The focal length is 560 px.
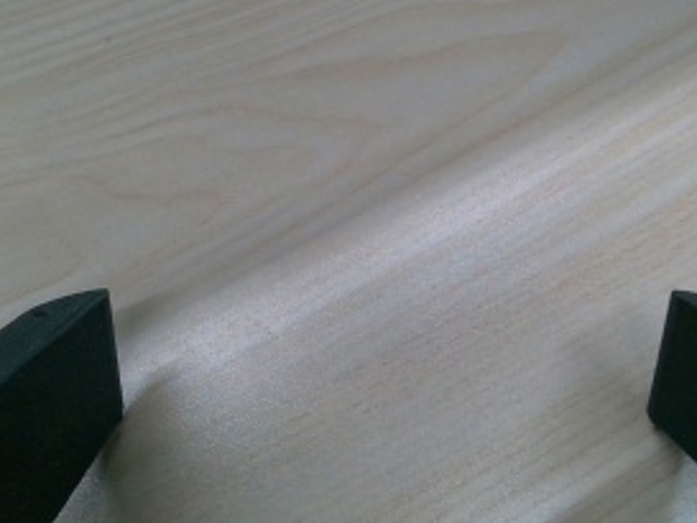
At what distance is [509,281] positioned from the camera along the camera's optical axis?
14.7cm

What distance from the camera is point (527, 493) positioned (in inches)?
4.84

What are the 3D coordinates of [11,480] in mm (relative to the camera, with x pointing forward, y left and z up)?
(70, 44, -28)

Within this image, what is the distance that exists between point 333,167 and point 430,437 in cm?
8.2

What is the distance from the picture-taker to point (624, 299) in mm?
144

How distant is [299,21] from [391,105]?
51 millimetres

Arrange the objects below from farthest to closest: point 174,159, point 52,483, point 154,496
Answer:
1. point 174,159
2. point 154,496
3. point 52,483

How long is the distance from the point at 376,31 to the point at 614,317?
121 millimetres

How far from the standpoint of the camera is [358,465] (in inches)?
4.95

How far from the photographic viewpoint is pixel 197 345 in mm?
139

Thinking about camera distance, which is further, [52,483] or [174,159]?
[174,159]

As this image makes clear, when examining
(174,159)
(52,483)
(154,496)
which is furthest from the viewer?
(174,159)

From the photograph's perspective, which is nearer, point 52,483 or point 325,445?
point 52,483

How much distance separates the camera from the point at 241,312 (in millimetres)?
142

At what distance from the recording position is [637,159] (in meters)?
0.166

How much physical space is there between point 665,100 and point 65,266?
0.187 meters

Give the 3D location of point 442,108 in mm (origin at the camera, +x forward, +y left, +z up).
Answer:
(176, -30, 48)

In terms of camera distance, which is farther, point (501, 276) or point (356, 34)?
point (356, 34)

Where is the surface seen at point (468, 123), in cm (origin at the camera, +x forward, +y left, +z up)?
(17.3, -3.7, 4.2)

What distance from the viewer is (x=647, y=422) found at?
13.1 centimetres

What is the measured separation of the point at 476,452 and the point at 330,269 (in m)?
0.058

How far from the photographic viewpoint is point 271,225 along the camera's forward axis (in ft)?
0.508
